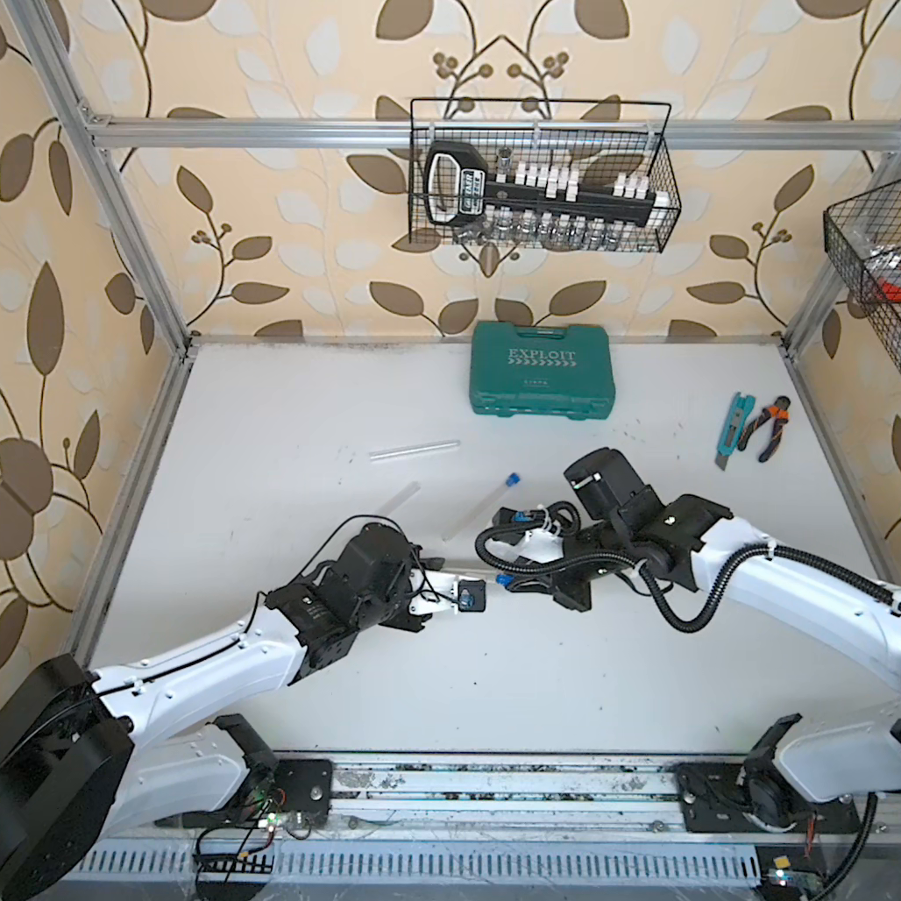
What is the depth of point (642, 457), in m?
1.07
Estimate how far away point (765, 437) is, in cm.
108.0
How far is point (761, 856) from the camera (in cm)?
71.8
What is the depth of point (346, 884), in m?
0.71
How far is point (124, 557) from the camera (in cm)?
96.5
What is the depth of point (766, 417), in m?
1.10
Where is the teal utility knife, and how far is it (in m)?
(739, 410), 1.112 m
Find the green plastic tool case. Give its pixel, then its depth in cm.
(578, 381), 111.0 cm
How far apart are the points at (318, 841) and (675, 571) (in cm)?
50.6
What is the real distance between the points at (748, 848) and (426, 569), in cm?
47.6
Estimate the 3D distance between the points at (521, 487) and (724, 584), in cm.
50.6
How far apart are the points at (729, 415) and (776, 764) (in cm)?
60.3
